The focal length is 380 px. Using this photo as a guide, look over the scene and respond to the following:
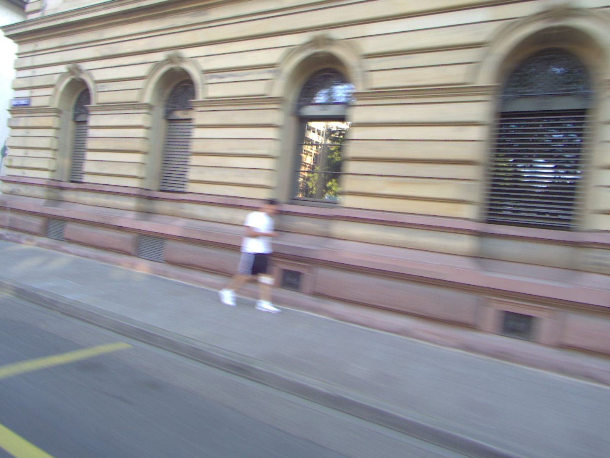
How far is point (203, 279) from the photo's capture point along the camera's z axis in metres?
7.18

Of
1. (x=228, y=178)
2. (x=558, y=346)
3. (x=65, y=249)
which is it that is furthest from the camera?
(x=65, y=249)

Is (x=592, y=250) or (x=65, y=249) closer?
(x=592, y=250)

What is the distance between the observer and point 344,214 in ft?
19.9

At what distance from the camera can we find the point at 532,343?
4849mm

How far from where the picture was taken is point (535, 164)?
5495 mm

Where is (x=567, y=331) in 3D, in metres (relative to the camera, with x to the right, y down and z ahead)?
(3.23, 1.22, 4.60)

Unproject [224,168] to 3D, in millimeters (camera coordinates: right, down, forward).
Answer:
(-1558, -1122, 7358)

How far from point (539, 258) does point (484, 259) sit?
69 cm

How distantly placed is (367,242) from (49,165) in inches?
349

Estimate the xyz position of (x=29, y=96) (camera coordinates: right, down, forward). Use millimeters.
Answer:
(-7662, -3528, 10594)

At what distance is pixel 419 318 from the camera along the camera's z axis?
545cm

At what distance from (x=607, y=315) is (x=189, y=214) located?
6854 mm

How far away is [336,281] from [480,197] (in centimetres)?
240

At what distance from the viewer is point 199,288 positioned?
275 inches

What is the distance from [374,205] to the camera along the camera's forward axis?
19.6ft

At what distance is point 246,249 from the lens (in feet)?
19.3

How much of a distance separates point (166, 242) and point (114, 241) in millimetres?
1454

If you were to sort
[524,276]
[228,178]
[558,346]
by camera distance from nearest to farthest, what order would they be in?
[558,346] → [524,276] → [228,178]

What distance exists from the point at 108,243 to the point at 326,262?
5.34 metres

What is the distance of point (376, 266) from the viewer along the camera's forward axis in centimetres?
566

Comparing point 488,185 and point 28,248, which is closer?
point 488,185
